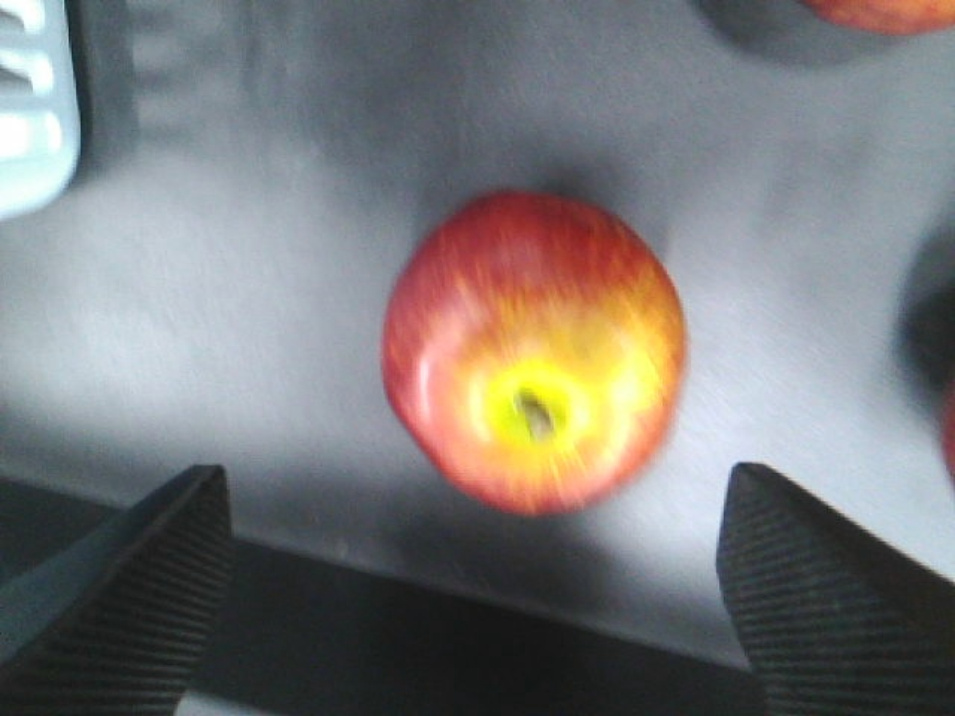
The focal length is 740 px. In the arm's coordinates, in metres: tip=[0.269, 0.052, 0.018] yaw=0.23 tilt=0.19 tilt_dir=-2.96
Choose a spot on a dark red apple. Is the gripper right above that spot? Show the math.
Dark red apple: pixel (536, 351)
Going straight down, the gripper lands at: (516, 428)
Offset right in the picture: about 0.003 m
Offset up in the picture: about 0.017 m
Picture right, in the arm's axes = (cos(yaw), sin(yaw)) = (cos(0.23), sin(0.23)) = (0.974, 0.228)
Picture up, in the arm's axes = (-sin(yaw), cos(yaw)) = (-0.228, 0.974)
Move = offset right * picture right + offset up * picture up = 0.003 * (0.974, 0.228) + 0.017 * (-0.228, 0.974) = (-0.001, 0.017) m
Goal = tip + move = (0.269, 0.052) + (-0.001, 0.017) = (0.268, 0.069) m
Length of the move = sqrt((-0.001)^2 + 0.017^2) = 0.017 m
Lined up (within 0.02 m)? 0.017 < 0.02, so yes
